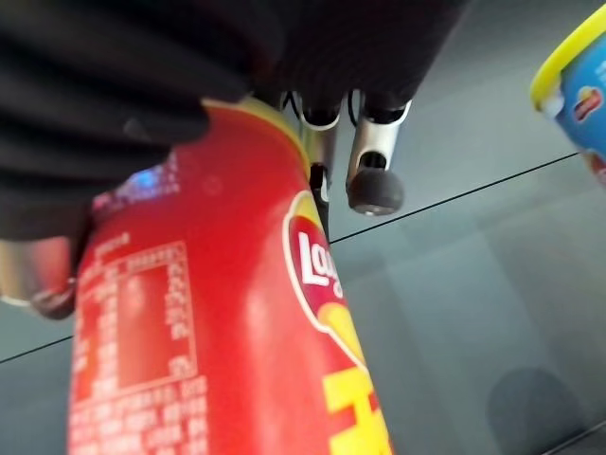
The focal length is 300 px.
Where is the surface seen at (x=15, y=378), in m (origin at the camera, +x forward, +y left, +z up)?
(0.270, 0.249, -0.125)

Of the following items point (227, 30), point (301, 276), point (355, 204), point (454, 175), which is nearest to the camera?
point (227, 30)

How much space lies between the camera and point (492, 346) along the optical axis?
0.250 meters

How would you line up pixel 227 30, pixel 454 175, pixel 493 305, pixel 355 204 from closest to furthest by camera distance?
pixel 227 30
pixel 355 204
pixel 493 305
pixel 454 175

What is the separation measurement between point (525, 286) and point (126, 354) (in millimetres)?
320

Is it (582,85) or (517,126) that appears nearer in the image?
(582,85)

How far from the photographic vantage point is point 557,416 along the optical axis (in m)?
0.229

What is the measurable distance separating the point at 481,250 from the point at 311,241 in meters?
0.267

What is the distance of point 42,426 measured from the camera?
256 millimetres

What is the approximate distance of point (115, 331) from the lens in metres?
0.064

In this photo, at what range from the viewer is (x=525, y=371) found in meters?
0.242

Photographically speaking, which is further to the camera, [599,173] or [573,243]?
[573,243]

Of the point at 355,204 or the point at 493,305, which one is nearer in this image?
the point at 355,204

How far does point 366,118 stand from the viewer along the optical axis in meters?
0.113

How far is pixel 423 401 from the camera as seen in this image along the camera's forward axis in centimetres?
23.6

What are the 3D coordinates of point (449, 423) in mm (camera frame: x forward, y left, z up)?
(230, -123, -139)

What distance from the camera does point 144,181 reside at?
0.245ft

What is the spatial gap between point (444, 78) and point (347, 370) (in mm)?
419

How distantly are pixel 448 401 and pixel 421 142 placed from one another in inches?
10.03

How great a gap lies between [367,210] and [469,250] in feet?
0.694

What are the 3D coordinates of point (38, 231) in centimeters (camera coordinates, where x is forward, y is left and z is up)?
(6.8, 5.7, 0.2)

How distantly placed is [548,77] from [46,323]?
0.415 metres

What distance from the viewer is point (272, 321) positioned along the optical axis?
0.208ft
